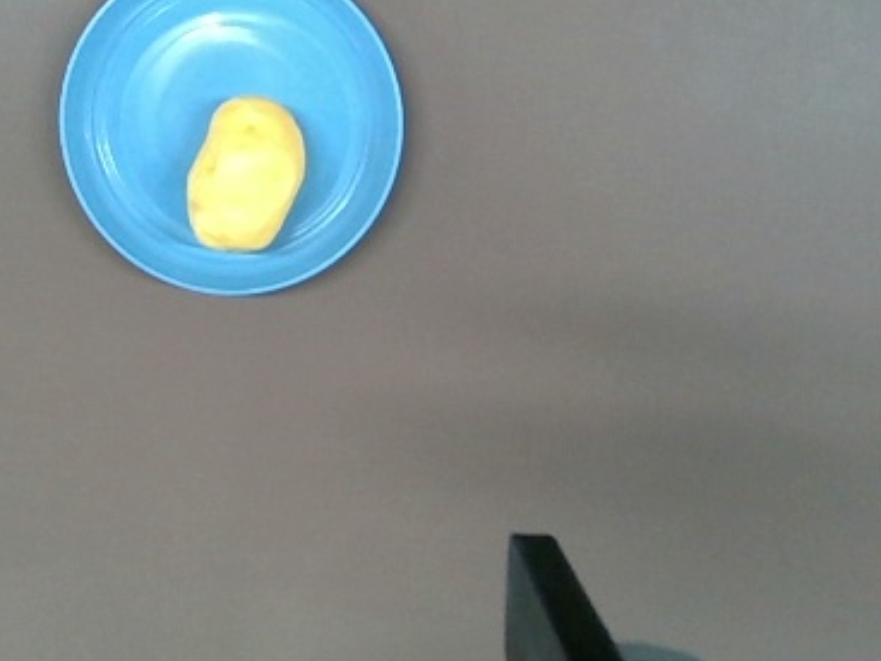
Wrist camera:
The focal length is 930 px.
* **tool-frame planar end effector move to the plate at pixel (214, 27):** Left 0.037 m, up 0.122 m
* **remaining end effector advance to the plate at pixel (214, 27):** 0.390 m
* **the potato at pixel (246, 171) vert. offset from the tool axis, wrist cam:** Up 0.042 m
* **axial distance tip to the potato at pixel (246, 171):** 0.355 m
